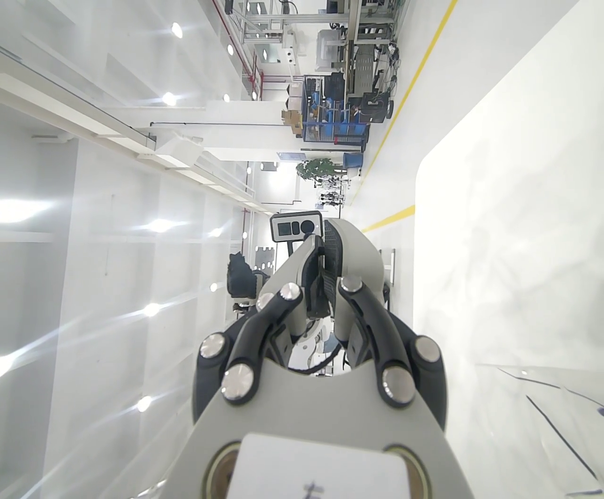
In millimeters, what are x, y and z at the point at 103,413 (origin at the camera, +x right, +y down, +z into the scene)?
(-3540, 2935, 3396)

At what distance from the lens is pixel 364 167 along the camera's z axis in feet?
17.836

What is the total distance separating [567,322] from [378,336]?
21.7cm

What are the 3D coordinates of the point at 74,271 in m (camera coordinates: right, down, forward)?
(-3.632, 0.564, 3.104)

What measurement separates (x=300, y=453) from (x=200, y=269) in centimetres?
619.7

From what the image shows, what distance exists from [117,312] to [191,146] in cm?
347.5

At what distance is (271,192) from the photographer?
298.80 inches

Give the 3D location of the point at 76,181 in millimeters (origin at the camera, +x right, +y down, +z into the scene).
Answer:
(-3786, -808, 3260)

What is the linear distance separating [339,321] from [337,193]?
286.29 inches

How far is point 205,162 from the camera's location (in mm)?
5374

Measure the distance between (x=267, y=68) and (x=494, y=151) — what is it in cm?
741.7

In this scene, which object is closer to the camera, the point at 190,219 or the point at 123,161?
the point at 123,161

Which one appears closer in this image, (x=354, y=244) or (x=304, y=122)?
(x=354, y=244)

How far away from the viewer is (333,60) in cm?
349.1

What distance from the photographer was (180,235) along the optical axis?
189.52 inches

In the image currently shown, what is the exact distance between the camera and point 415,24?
96.48 inches

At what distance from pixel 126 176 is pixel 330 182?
4995 mm

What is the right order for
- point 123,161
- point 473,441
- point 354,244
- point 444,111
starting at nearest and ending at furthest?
point 354,244
point 473,441
point 444,111
point 123,161

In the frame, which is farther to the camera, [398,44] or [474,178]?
[398,44]

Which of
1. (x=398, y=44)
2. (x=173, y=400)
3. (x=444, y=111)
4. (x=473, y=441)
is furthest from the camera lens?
(x=173, y=400)

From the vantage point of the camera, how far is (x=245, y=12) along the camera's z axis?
10.264ft

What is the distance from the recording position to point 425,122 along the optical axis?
205.8cm

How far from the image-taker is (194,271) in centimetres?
521.3
